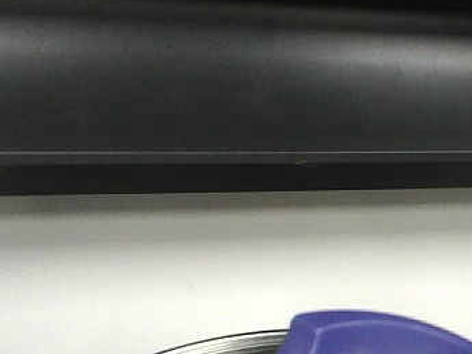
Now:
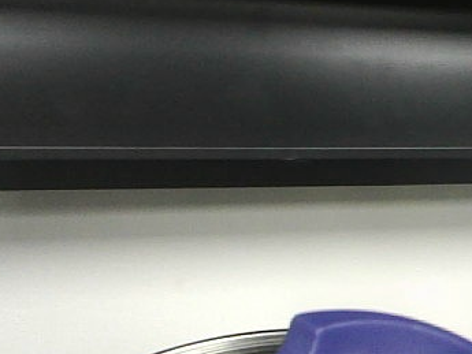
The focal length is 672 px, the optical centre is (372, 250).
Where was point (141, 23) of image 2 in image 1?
[148, 29]
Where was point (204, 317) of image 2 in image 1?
[211, 322]
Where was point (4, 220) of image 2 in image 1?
[12, 226]
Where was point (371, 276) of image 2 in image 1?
[378, 281]
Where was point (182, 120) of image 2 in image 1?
[189, 125]
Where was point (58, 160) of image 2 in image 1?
[65, 165]
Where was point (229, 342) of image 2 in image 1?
moved
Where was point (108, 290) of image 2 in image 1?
[115, 295]
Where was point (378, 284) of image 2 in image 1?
[385, 289]
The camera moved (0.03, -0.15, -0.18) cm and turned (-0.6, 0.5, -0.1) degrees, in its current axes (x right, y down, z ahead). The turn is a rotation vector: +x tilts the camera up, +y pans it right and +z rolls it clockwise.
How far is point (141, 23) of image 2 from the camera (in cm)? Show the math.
Match in image 1: (148, 29)
Lens distortion: small
With the camera's turn undone = (148, 29) rotated by (0.6, -0.5, 0.1) degrees = (141, 20)
Shift in y = 20 - 23 = -3 px, too small to triangulate
Depth by eye ~ 35.9 cm
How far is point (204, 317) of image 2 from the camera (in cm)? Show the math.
Match in image 1: (211, 322)
Lens distortion: small
With the camera's turn undone = (211, 322) rotated by (0.6, -0.5, 0.1) degrees = (205, 315)
Shift in y = 315 - 317 = -2 px, too small to triangulate
Depth by eye ~ 43.9 cm
